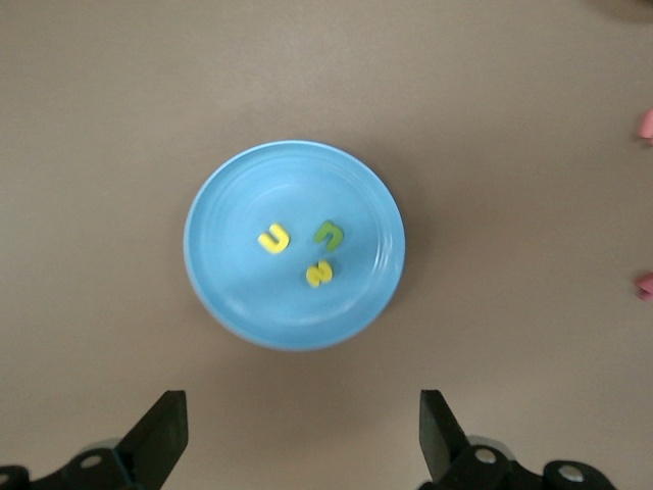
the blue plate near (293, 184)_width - 197 mm
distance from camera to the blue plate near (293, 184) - 358 mm
